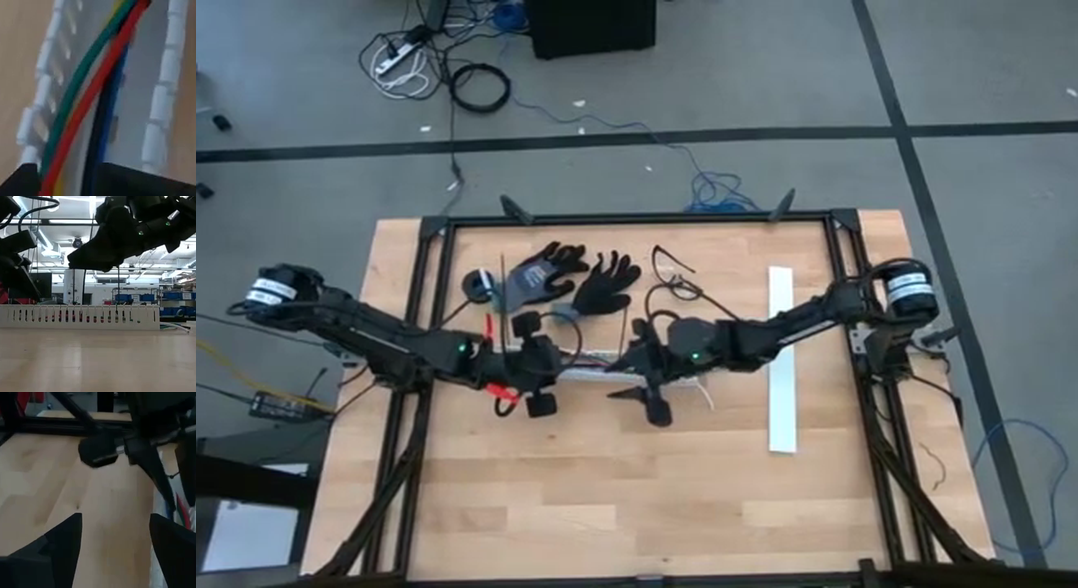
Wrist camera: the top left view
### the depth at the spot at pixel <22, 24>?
0.220 meters.

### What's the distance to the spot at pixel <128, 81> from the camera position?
0.193 meters.

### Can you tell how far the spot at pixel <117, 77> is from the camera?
0.195 meters.

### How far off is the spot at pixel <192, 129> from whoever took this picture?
0.178 meters.

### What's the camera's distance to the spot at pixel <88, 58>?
0.195 meters.

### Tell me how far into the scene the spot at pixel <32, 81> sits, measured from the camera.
0.201 meters.

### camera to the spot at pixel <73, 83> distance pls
0.191 meters.

